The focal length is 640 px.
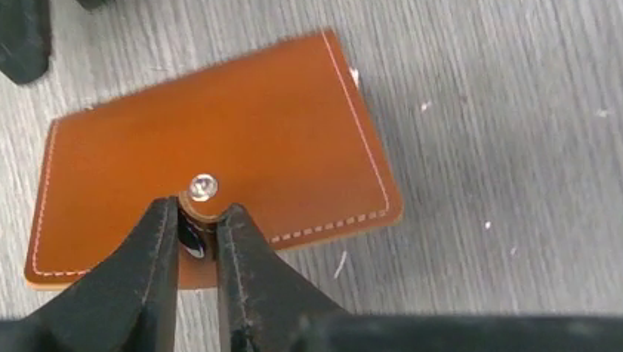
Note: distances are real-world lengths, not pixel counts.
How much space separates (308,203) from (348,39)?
0.077 m

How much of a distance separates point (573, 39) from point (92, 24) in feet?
0.542

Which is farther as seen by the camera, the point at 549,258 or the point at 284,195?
the point at 549,258

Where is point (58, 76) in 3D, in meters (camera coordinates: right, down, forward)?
(-0.094, -0.037, 0.226)

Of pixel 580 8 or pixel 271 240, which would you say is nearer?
pixel 271 240

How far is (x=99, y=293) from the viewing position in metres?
0.088

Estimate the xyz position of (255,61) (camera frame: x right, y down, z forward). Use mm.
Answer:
(-19, -38, 208)

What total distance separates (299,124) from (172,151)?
38mm

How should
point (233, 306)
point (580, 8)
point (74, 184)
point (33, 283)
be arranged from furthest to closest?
1. point (580, 8)
2. point (74, 184)
3. point (33, 283)
4. point (233, 306)

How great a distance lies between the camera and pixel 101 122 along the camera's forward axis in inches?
7.97

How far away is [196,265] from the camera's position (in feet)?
0.494

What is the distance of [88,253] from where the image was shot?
163 mm

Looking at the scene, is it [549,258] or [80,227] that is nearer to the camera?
[80,227]

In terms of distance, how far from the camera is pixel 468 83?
22.4cm

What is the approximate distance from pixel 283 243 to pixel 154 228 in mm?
54

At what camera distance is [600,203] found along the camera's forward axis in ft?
0.742

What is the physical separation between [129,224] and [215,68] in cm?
6.7

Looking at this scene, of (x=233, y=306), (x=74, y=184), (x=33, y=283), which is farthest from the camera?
(x=74, y=184)

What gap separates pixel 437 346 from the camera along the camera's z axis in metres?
0.035

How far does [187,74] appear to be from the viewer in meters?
0.225

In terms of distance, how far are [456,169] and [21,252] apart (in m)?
0.161

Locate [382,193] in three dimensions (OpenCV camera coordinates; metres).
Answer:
(0.017, 0.004, 0.170)

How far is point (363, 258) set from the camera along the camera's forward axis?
0.229 meters
